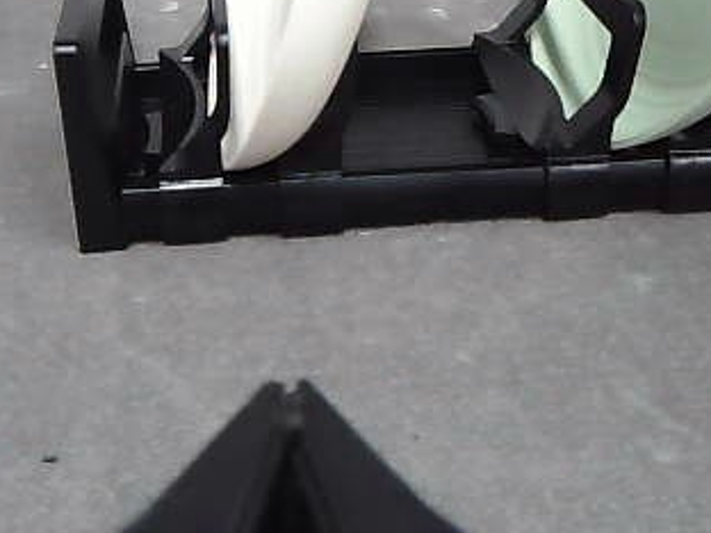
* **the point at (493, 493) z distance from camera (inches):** 10.9
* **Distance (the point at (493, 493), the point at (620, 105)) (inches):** 6.2
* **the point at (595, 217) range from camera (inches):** 15.1
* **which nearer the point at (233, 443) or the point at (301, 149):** point at (233, 443)
